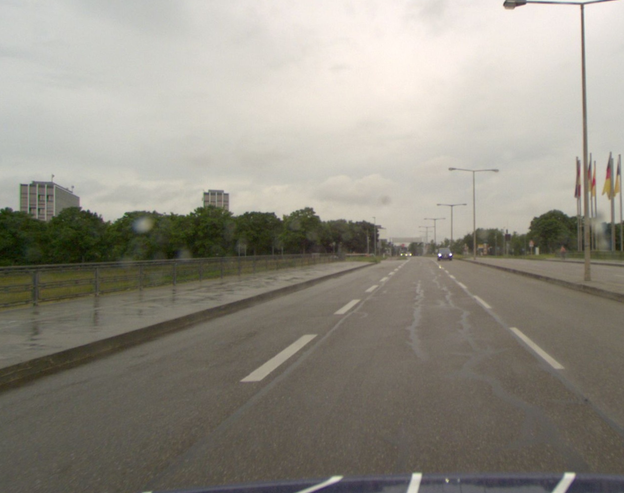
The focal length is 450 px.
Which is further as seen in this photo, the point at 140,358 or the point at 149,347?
the point at 149,347

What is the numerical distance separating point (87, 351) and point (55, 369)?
0.80 meters

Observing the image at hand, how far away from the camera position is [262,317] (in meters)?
12.4

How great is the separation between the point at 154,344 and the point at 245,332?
171cm

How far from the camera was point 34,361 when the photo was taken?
26.0 ft

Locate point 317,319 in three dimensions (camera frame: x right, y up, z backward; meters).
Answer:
(0.27, -1.82, -11.61)

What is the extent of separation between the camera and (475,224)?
47928mm

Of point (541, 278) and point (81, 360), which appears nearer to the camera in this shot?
point (81, 360)

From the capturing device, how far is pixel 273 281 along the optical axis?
2290 cm

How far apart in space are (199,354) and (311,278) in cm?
1660

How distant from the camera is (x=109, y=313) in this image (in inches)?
511

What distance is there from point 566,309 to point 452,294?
5589 mm

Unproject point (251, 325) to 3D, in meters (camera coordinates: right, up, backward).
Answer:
(-1.27, -1.89, -11.47)

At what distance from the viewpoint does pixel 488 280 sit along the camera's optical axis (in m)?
20.7

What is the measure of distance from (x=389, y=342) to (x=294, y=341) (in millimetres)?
1899

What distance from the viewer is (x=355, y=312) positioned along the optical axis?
12.3 meters

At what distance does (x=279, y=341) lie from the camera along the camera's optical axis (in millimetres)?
9156

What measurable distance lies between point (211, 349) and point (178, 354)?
52 centimetres

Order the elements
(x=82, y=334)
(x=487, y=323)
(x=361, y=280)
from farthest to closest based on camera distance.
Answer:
(x=361, y=280)
(x=82, y=334)
(x=487, y=323)

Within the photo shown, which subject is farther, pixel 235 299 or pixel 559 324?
pixel 235 299

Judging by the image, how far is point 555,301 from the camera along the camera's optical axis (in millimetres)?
12139

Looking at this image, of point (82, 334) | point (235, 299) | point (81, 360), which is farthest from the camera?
point (235, 299)

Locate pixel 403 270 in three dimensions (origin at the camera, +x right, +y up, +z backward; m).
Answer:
(7.04, -1.79, -32.97)
